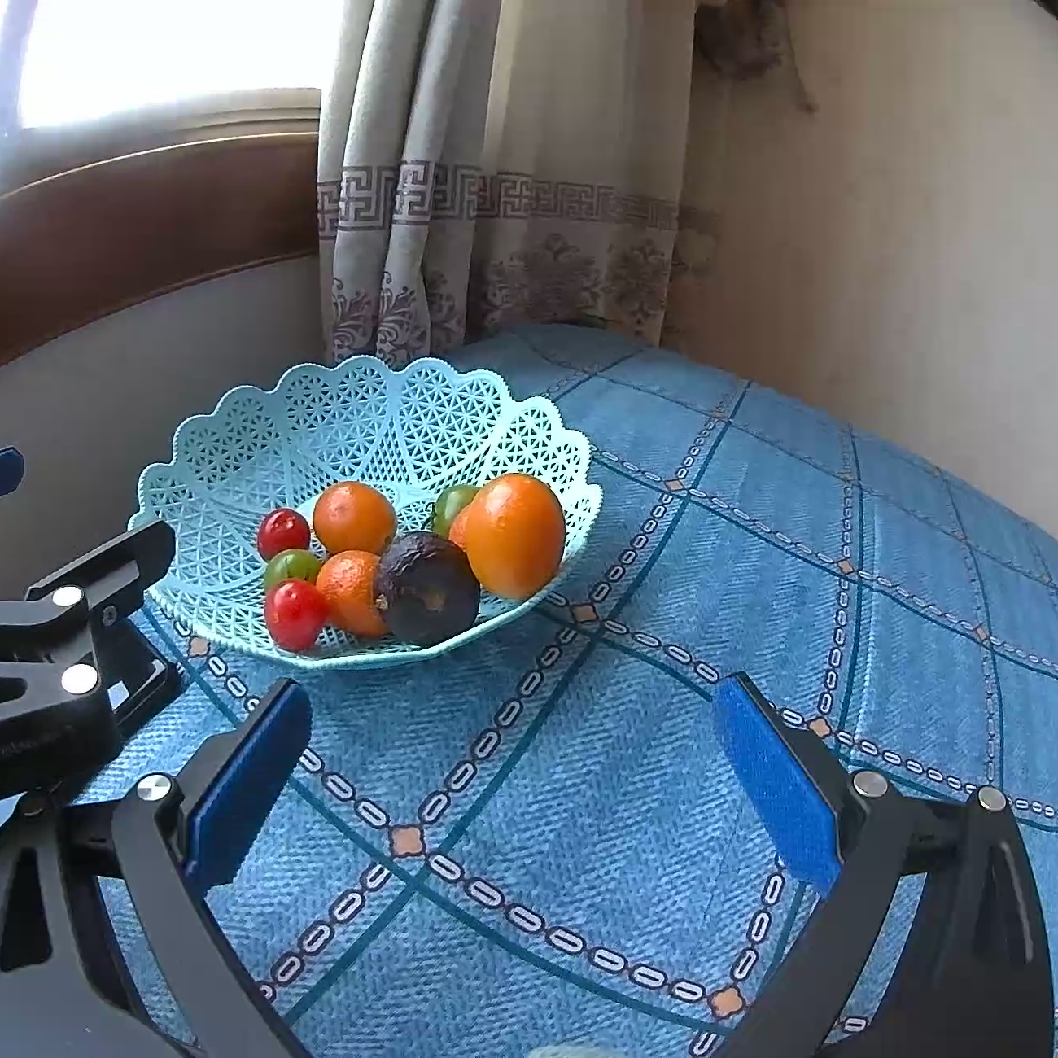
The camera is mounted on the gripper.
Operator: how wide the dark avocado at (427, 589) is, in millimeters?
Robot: 36 mm
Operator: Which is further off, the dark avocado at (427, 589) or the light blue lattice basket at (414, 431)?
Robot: The light blue lattice basket
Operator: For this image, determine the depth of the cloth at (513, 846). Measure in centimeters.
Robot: 14.6 cm
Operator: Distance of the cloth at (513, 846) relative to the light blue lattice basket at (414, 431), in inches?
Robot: 9.2 in
